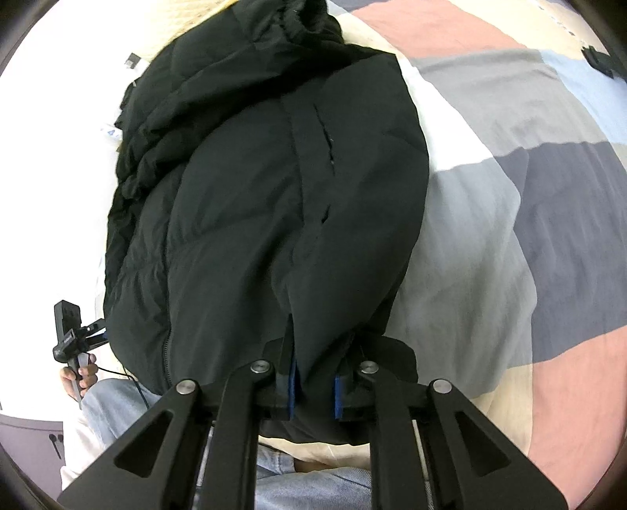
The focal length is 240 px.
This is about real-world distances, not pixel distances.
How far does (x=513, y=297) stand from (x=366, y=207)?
10.9 centimetres

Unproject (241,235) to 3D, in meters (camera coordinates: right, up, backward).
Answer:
(-0.052, 0.016, -0.173)

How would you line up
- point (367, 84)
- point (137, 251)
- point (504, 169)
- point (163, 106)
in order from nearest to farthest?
point (504, 169) < point (367, 84) < point (163, 106) < point (137, 251)

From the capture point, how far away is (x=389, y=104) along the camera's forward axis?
13.6 cm

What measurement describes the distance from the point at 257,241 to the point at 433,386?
13.7 centimetres

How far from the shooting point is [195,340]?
165mm

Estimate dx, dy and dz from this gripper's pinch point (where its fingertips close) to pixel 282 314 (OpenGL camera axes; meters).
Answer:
(-0.019, 0.003, -0.011)

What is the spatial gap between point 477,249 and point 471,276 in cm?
1.7

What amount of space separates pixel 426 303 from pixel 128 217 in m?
0.511

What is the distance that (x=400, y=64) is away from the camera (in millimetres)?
180

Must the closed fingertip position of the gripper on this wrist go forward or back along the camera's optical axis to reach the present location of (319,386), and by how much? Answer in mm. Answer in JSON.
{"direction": "back", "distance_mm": 48}

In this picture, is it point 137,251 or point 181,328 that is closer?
point 181,328

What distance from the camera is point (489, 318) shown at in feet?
0.376

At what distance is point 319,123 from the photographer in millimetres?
175

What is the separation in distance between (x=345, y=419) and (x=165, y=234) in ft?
0.916

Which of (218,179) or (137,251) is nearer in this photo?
(218,179)

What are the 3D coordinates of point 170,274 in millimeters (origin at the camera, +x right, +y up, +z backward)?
(-148, -17, -221)

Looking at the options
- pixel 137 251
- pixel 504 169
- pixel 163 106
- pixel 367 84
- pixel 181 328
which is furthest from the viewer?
pixel 137 251

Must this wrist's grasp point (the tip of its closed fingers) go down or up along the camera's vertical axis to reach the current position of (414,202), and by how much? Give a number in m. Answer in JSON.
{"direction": "up", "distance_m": 0.066}

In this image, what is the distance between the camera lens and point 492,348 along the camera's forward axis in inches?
4.32

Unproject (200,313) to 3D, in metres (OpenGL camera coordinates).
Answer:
(-0.086, -0.042, -0.169)

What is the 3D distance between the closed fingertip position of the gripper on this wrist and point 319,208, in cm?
7.0

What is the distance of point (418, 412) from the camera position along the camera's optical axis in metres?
0.061

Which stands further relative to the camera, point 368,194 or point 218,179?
point 218,179

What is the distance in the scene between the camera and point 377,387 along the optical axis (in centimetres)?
6.4

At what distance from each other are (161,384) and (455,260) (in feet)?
1.050

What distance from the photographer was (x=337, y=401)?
0.214ft
